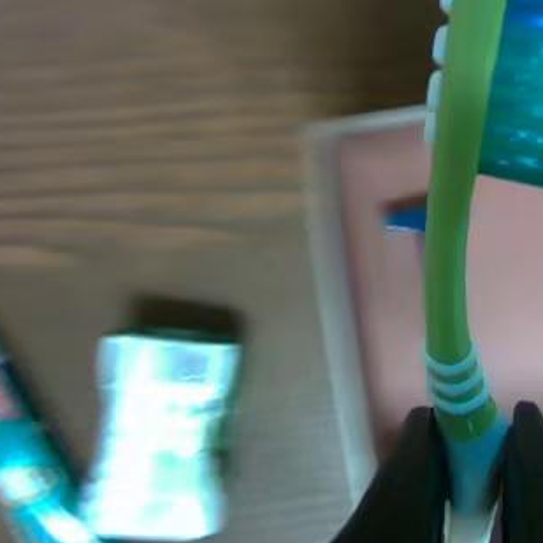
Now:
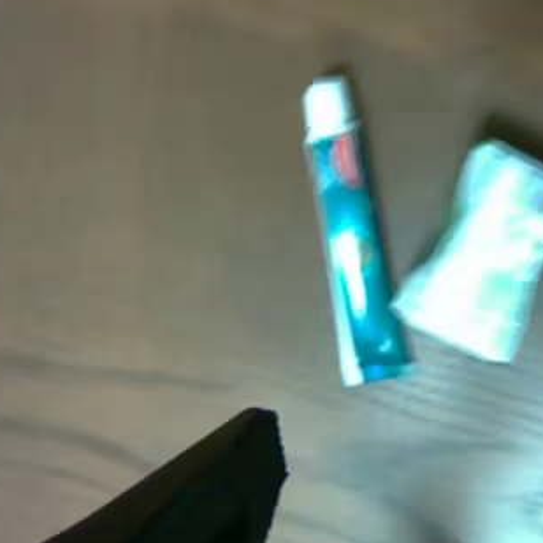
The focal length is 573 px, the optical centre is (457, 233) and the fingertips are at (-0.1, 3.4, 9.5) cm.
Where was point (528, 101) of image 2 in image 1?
[164, 278]
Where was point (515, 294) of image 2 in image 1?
[192, 466]
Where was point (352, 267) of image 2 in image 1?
[27, 496]
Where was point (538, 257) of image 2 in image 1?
[200, 423]
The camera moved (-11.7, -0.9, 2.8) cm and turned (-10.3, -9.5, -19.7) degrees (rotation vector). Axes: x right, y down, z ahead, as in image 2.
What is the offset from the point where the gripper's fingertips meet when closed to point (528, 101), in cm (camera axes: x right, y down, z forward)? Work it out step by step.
Match in image 1: (164, 278)
Lens distortion: small
Corrected for the turn = (164, 278) rotated by (10.3, 9.5, 19.7) degrees = (289, 96)
Disparity in x = 289 - 528 = -239 px
Pixels from centre = 289 - 457 = -168 px
Depth = (focal length * move right - pixels from centre * move ahead) / disparity = (573 * (-11.7) - (-168) * 2.8) / (-239) = (-6704.1 - (-470.4)) / (-239) = -6233.7 / (-239) = 26.1 cm
Right of the camera = (x - centre x) * depth / focal length = (528 - 457) * 26.1 / 573 = 3.2 cm
Down from the camera = (y - centre y) * depth / focal length = (101 - 233) * 26.1 / 573 = -6.0 cm
Offset = (right, down, depth) - fingertips = (3.2, -6.0, 26.1) - (-0.1, 3.4, 9.5) = (3.3, -9.4, 16.6) cm
If I closed now, would that point be between the fingertips? no
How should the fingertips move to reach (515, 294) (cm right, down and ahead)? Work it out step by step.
Match in image 1: (192, 466)
Lens distortion: small
Corrected for the turn = (192, 466) rotated by (10.3, 9.5, 19.7) degrees = (268, 268)
Disparity in x = 268 - 515 = -247 px
Pixels from centre = 268 - 457 = -189 px
Depth = (focal length * move right - pixels from centre * move ahead) / disparity = (573 * (-11.7) - (-189) * 2.8) / (-247) = (-6704.1 - (-529.2)) / (-247) = -6174.9 / (-247) = 25.0 cm
Right of the camera = (x - centre x) * depth / focal length = (515 - 457) * 25.0 / 573 = 2.5 cm
Down from the camera = (y - centre y) * depth / focal length = (294 - 233) * 25.0 / 573 = 2.7 cm
Offset = (right, down, depth) - fingertips = (2.5, 2.7, 25.0) - (-0.1, 3.4, 9.5) = (2.6, -0.7, 15.5) cm
If I closed now, would that point be between the fingertips? no
